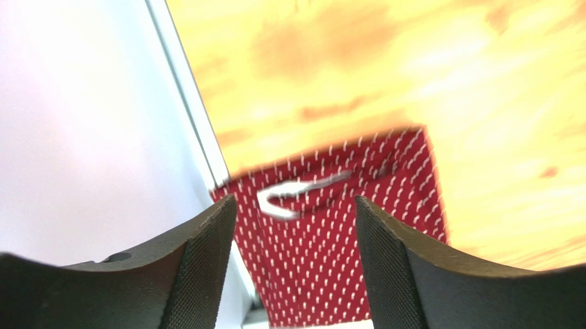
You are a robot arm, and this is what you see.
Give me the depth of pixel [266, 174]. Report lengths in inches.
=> 13.9
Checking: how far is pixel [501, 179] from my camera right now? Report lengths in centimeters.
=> 32.2
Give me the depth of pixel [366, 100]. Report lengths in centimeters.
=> 32.5
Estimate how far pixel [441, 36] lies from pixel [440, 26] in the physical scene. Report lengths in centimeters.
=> 1.0
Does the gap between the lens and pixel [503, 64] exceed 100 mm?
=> yes
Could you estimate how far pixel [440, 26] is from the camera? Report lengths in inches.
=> 11.8
